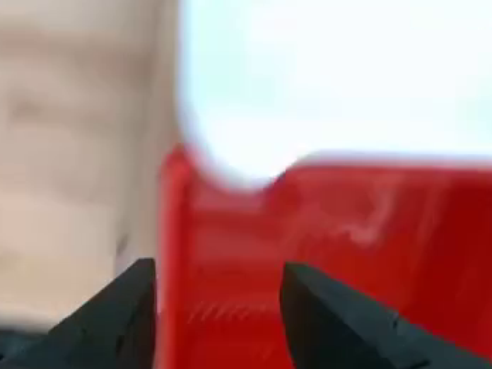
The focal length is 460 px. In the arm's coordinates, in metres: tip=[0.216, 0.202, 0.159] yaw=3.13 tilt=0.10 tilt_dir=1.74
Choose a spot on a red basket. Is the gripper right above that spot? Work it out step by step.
Red basket: at (436, 235)
Spot straight below the gripper: (194, 96)
Gap right in the image ≈ 0.123 m
Gap up in the image ≈ -0.057 m
Image right, in the arm's axes = (cos(yaw), sin(yaw)) = (cos(3.13), sin(3.13)) = (-1.000, 0.012)
Image up, in the arm's axes = (-sin(yaw), cos(yaw)) = (-0.012, -1.000)
Move = gap right · image right + gap up · image up = 0.123 · (-1.000, 0.012) + (-0.057) · (-0.012, -1.000) = (-0.122, 0.058) m
Goal = tip + move = (0.216, 0.202) + (-0.122, 0.058) = (0.094, 0.260) m
Length of the move = √((-0.122)² + 0.058²) = 0.135 m
Lined up (within 0.02 m)? 0.135 ≥ 0.02, so no
